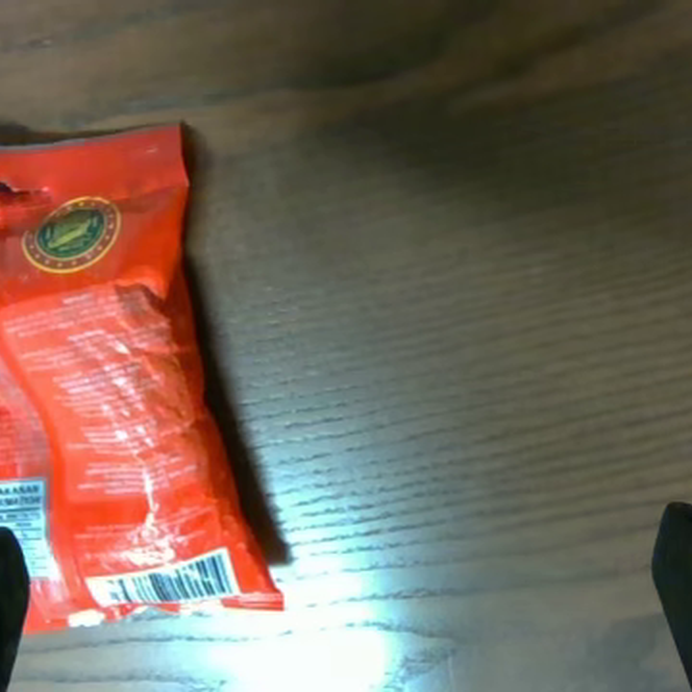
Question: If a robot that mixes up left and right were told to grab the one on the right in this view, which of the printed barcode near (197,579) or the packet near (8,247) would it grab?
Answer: The packet

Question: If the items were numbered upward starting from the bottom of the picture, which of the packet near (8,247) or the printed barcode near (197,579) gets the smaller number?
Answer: The printed barcode

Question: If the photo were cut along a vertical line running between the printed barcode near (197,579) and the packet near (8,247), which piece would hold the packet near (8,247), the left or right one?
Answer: Left

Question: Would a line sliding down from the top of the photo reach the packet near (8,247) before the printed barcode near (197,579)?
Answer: Yes

